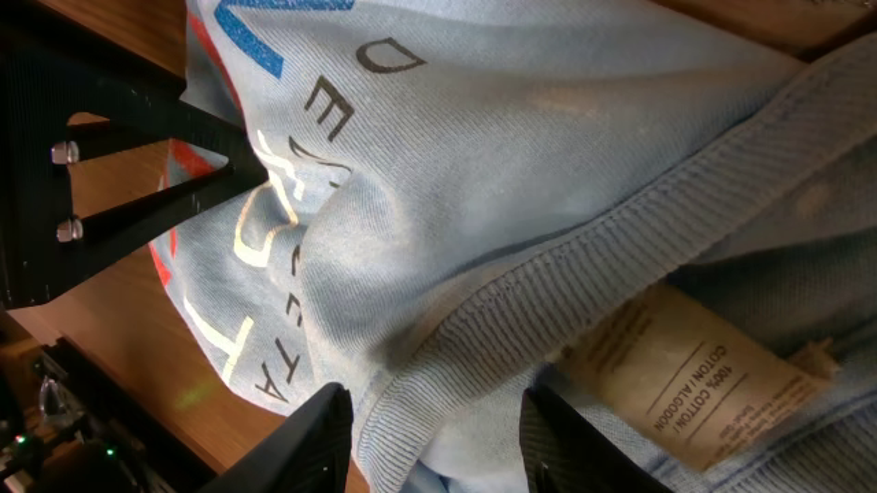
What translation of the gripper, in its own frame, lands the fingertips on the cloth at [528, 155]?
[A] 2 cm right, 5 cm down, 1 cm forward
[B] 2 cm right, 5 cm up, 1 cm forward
[B]

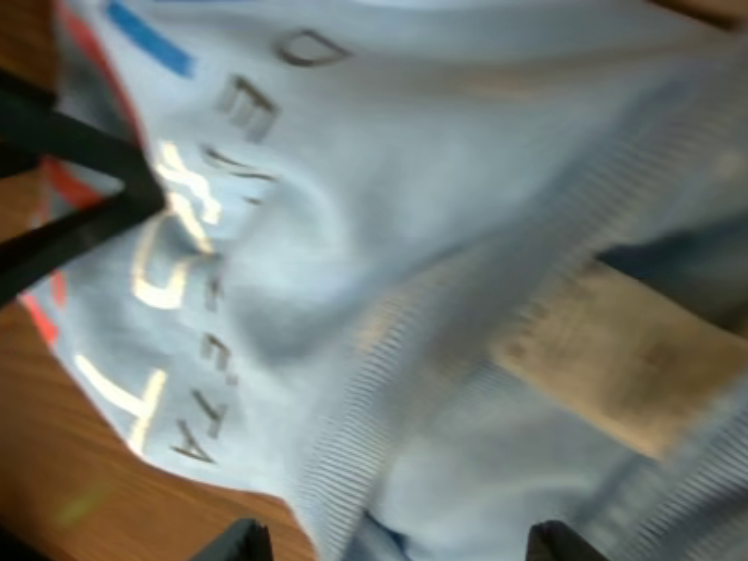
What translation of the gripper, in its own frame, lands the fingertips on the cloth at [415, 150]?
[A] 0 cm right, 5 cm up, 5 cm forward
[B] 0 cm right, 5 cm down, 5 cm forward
[A]

